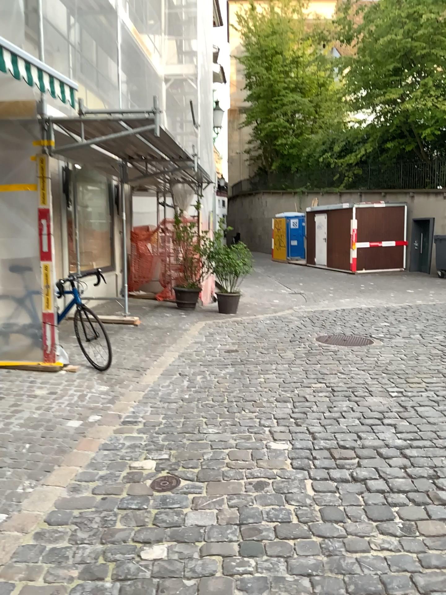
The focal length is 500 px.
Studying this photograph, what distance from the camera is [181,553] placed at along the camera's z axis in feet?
7.31

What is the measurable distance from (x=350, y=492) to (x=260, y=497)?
19.5 inches

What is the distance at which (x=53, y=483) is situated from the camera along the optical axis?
111 inches

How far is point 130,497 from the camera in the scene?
8.79 ft

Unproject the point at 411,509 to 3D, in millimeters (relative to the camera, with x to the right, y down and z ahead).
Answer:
(954, 1086, 2525)

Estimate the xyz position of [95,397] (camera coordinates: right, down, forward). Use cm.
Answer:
(-108, 85, 415)

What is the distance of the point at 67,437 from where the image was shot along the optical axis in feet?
11.1

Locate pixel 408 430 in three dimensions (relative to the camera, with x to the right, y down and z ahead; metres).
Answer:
(1.30, 0.94, 3.48)

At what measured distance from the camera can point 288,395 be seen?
168 inches

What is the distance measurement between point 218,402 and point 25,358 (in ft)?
6.92

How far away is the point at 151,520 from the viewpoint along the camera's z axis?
2.46 metres

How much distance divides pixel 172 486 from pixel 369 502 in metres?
1.08

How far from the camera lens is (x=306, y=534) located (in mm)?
2340

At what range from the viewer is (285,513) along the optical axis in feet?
8.25

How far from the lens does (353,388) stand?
14.6 ft
